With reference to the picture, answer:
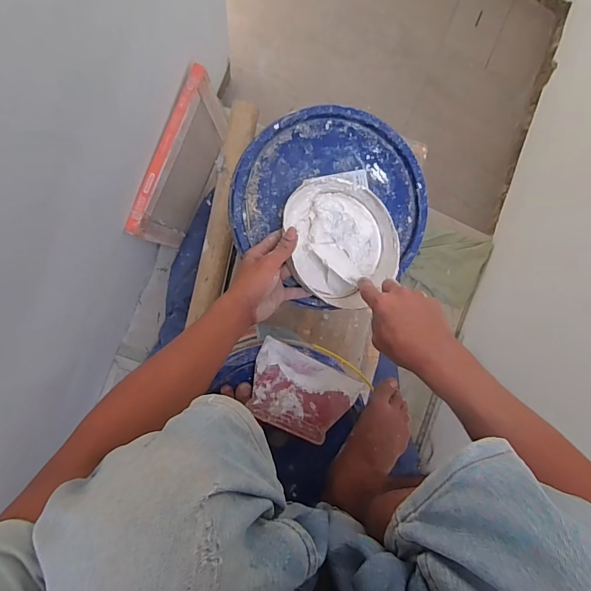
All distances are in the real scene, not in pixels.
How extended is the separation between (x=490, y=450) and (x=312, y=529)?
150mm

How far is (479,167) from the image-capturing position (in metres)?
1.982

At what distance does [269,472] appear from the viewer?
1.081 feet

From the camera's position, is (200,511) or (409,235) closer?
(200,511)

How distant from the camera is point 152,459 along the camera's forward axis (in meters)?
0.226

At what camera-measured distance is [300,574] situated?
0.242m

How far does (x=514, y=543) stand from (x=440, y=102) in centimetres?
215.3

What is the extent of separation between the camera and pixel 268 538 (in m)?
0.244

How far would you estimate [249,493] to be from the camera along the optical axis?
0.257 m

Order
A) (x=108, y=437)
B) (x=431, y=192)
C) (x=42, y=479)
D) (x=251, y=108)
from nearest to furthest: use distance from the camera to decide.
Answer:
(x=42, y=479)
(x=108, y=437)
(x=251, y=108)
(x=431, y=192)

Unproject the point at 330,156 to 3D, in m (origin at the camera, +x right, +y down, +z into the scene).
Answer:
(0.053, -0.211, 0.587)

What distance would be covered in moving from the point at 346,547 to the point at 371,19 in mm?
2276

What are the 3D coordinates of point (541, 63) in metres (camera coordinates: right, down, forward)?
(1.212, -1.143, 1.902)

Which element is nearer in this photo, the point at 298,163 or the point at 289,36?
the point at 298,163

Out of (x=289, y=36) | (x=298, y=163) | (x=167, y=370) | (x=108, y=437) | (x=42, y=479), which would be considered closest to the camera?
(x=42, y=479)

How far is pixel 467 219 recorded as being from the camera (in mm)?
2006

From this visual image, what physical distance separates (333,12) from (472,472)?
2.231 m

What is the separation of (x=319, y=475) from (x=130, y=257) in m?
1.301

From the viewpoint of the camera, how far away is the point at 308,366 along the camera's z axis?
0.594 m

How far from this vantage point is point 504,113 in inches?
77.18

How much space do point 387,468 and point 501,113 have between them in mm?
2037

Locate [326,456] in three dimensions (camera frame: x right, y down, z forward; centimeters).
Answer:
(5.0, 26.1, 62.5)

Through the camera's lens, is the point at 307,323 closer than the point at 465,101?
Yes
